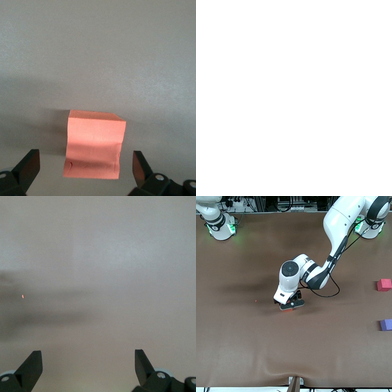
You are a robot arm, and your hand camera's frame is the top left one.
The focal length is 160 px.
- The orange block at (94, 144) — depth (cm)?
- 15.9 cm.
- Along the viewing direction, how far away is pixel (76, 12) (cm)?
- 20.1 cm.
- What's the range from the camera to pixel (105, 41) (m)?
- 0.208 m.
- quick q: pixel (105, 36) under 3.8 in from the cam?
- No.
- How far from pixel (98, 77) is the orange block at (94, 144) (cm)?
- 9.0 cm.
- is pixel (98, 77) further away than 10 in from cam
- No.
